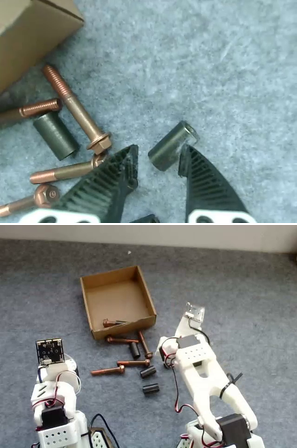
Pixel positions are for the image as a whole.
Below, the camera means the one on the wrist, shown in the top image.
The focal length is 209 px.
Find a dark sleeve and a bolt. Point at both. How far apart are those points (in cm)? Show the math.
Dark sleeve: at (172, 145), depth ~ 13.6 cm
Bolt: at (76, 109), depth ~ 15.1 cm
Offset across the image ~ 7.2 cm
Depth offset = 15.1 - 13.6 = 1.5 cm
Total distance = sqrt(offset across the image**2 + depth offset**2) = sqrt(7.2**2 + 1.5**2) = 7.4 cm
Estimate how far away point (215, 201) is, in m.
0.08
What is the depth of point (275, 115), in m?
0.14
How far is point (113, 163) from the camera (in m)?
0.11
